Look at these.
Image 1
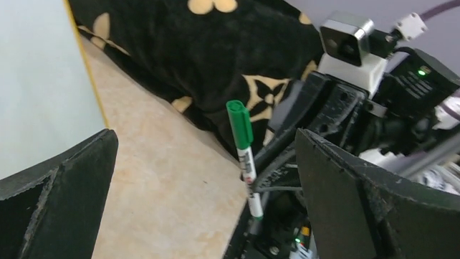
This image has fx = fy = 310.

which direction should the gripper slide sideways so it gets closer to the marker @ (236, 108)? right
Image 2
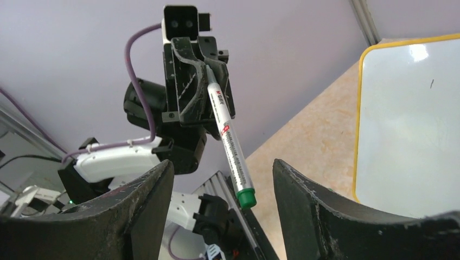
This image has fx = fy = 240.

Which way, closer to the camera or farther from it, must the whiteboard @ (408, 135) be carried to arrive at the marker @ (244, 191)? closer
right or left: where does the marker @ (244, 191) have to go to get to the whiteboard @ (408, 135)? right
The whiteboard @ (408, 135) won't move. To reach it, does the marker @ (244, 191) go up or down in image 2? up
